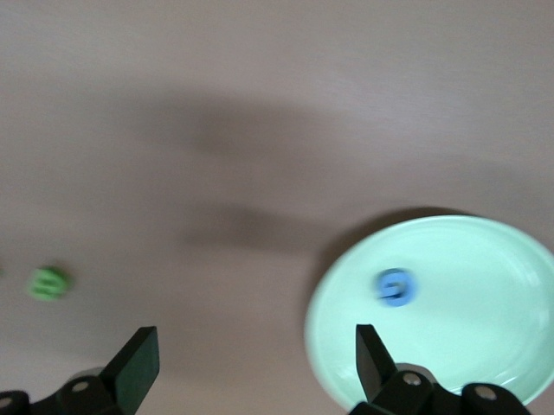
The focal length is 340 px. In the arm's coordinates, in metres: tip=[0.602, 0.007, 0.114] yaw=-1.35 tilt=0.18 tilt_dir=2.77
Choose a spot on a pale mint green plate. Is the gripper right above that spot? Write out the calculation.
Pale mint green plate: pixel (476, 323)
Where the gripper would land: (278, 244)
Error right in the image ~ 0.164 m
Error up in the image ~ -0.065 m
Image right, in the arm's axes = (cos(yaw), sin(yaw)) = (cos(-1.35), sin(-1.35)) = (0.219, -0.976)
Image up, in the arm's axes = (-sin(yaw), cos(yaw)) = (0.976, 0.219)
Move = error right * image right + error up * image up = 0.164 * (0.219, -0.976) + (-0.065) * (0.976, 0.219) = (-0.028, -0.174) m
Target = tip + move = (0.602, 0.007) + (-0.028, -0.174) = (0.574, -0.167) m
Distance to move = sqrt((-0.028)**2 + (-0.174)**2) = 0.176 m
Lined up (within 0.02 m)? 0.176 >= 0.02, so no
